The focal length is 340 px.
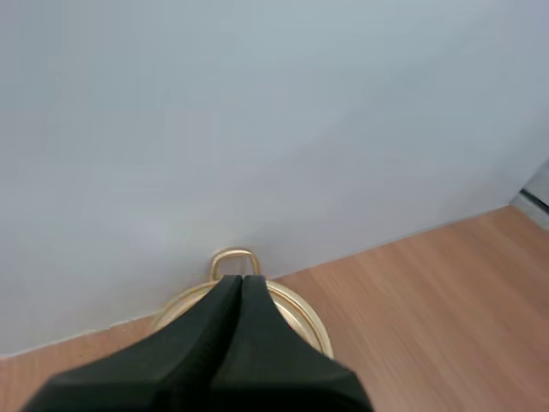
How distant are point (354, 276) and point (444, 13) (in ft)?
1.10

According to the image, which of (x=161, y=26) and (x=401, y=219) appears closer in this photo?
(x=161, y=26)

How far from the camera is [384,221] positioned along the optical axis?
505 mm

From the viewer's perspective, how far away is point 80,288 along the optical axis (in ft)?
1.03

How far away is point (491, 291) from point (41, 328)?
22.96 inches

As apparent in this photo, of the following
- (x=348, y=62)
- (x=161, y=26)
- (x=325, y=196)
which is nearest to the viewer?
(x=161, y=26)

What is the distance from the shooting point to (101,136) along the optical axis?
0.22 m

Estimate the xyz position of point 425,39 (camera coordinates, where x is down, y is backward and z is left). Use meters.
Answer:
(-0.142, -0.285, -0.124)

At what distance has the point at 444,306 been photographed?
1.527 feet

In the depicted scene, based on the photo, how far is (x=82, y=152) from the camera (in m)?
0.22

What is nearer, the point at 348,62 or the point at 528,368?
the point at 348,62

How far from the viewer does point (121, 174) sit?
24.6 centimetres

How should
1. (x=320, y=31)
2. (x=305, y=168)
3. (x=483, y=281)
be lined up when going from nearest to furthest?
(x=320, y=31) → (x=305, y=168) → (x=483, y=281)

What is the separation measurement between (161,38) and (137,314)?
1.025 ft

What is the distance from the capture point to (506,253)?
56.3cm

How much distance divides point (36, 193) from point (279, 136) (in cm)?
18.5

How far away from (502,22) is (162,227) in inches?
14.65

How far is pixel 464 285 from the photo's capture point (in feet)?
1.64

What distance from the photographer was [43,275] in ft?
0.93

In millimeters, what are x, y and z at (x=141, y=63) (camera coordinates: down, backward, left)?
(-84, -198, 83)

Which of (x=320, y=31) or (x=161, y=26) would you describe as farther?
(x=320, y=31)

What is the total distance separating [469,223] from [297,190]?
1.360 ft

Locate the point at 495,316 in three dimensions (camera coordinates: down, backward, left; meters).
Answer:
(0.157, -0.467, -0.304)
